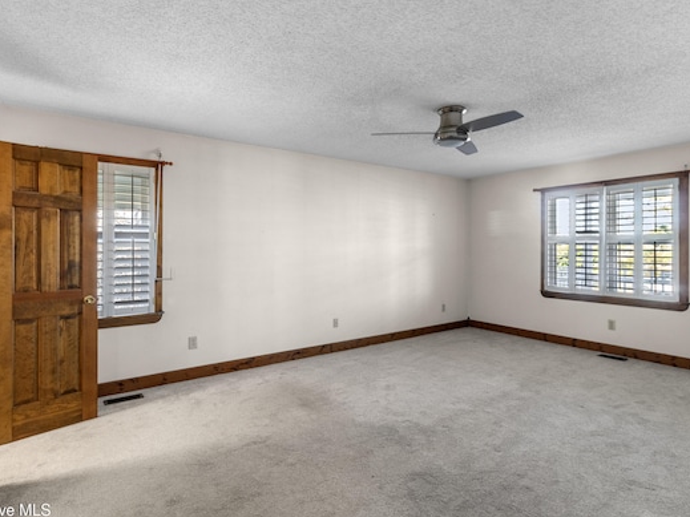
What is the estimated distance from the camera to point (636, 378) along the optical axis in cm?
440

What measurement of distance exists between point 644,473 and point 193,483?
270cm

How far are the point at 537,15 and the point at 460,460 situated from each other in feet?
8.61

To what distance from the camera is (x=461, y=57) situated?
2604 mm

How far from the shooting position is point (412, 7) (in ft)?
6.77

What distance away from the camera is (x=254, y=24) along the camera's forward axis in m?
2.25

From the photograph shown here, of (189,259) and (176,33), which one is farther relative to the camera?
(189,259)

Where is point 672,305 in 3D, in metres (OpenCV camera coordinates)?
(3.78, 0.54, 4.83)

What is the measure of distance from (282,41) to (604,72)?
2136 millimetres

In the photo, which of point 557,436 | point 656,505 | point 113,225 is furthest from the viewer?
point 113,225

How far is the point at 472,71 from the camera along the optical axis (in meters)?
2.80

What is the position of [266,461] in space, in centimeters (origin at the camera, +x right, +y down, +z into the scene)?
(-50, 130, 276)

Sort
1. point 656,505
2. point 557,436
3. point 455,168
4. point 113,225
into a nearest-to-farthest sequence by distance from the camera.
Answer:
point 656,505, point 557,436, point 113,225, point 455,168

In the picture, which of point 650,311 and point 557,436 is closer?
point 557,436

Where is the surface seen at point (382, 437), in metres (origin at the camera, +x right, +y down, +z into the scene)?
(0.27, 1.29, 3.08)

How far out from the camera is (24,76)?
3005 millimetres

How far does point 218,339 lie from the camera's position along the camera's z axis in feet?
15.4

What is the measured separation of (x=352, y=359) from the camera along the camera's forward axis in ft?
17.2

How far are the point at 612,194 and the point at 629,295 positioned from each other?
4.26 ft

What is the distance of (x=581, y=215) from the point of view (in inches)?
224

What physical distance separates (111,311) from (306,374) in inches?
79.5

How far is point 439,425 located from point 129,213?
342 centimetres
